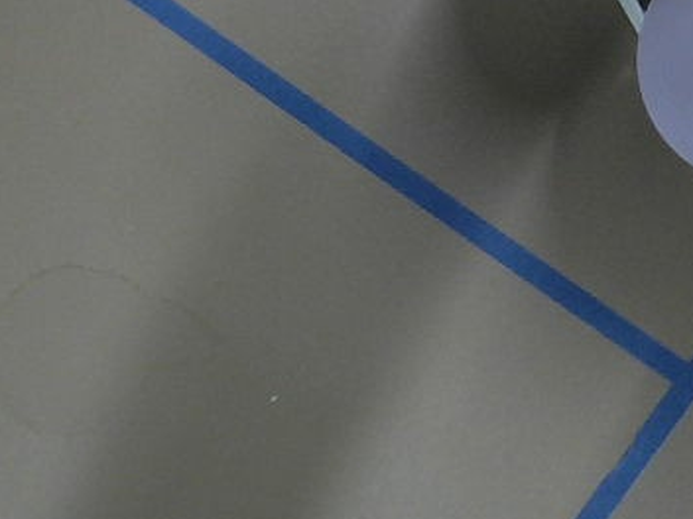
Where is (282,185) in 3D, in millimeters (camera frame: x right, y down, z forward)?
(-24, -28, 346)

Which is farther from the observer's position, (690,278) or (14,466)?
(14,466)

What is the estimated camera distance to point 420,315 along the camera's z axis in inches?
13.49

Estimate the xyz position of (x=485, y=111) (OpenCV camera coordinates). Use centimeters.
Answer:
(5.2, -5.6, 33.7)

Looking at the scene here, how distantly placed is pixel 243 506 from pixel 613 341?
0.153 metres

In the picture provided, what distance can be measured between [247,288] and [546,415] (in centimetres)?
12.3

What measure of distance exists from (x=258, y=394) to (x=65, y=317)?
0.079 metres

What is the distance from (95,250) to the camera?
35.5 centimetres

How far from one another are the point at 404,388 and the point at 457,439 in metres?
0.028

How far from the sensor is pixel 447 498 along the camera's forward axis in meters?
0.345

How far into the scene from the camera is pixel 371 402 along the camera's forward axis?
346 mm

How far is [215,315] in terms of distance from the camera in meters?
0.351

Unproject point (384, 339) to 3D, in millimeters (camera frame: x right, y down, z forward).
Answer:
(15, 30, 344)

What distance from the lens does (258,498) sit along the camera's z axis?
352mm

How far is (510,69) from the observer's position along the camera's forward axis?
1.099 feet

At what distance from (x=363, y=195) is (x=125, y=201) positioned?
0.297ft

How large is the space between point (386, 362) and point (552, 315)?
6.5cm

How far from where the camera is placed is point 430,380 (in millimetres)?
343

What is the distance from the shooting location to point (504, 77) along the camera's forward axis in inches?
13.20

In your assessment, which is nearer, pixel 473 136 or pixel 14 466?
pixel 473 136

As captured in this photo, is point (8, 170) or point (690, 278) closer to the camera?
point (690, 278)
